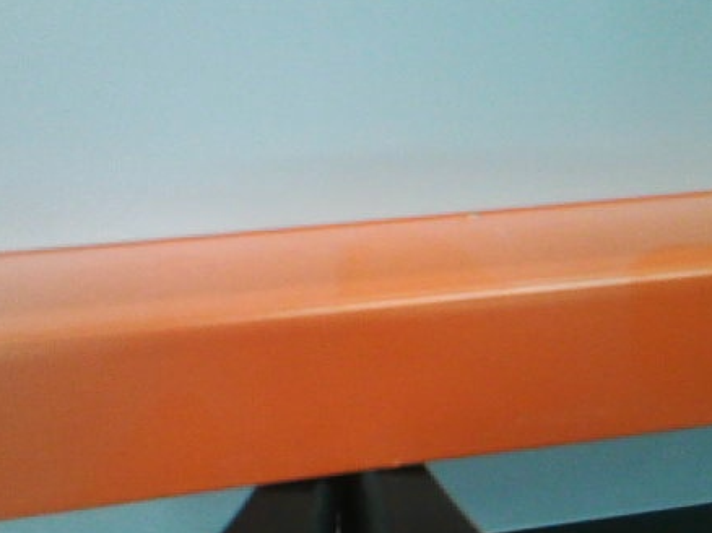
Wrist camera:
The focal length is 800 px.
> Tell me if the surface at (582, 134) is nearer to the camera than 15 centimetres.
yep
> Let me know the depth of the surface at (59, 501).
approximately 8.9 centimetres
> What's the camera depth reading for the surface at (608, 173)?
approximately 11.8 centimetres
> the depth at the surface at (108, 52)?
approximately 9.7 centimetres
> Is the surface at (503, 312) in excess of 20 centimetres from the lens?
nope
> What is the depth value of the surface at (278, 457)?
approximately 9.0 centimetres
